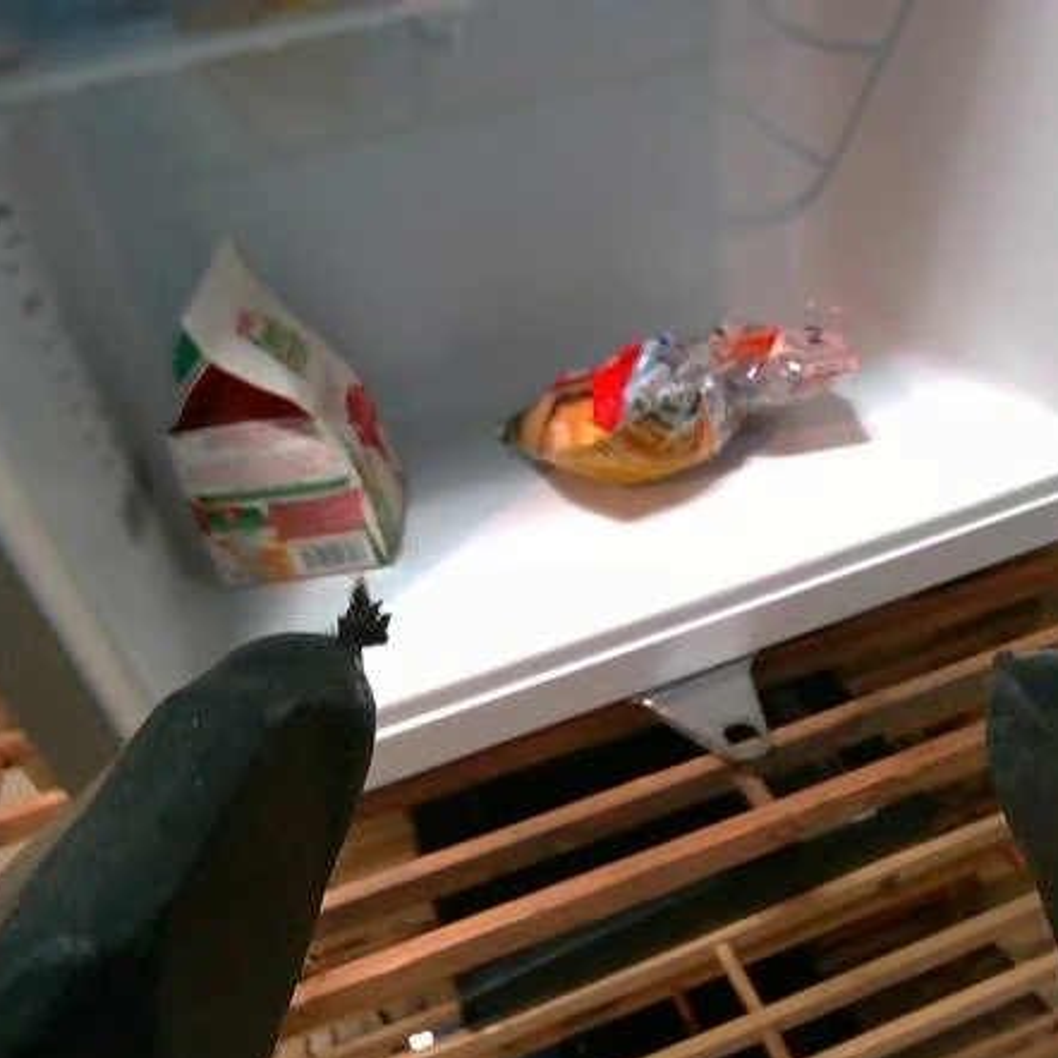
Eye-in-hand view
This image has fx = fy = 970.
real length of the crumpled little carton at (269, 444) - 12 cm
